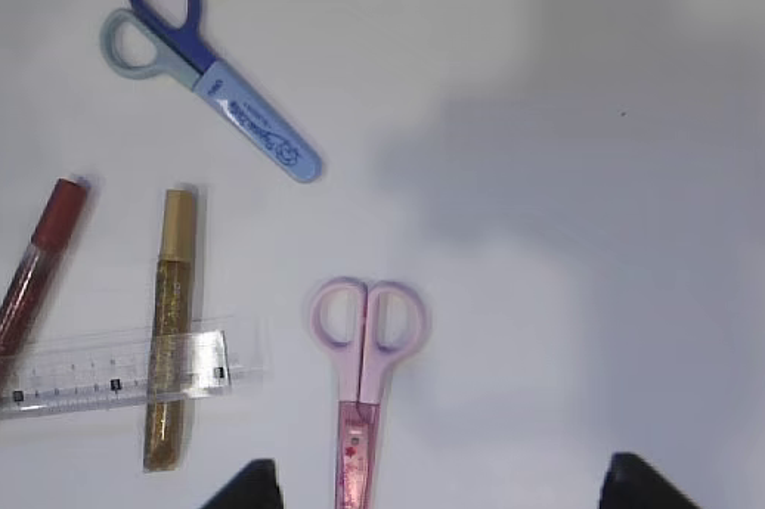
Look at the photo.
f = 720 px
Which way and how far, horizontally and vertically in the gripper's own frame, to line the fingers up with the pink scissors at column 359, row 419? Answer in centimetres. left by 3, then down by 10
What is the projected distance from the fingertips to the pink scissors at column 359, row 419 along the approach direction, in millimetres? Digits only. 181
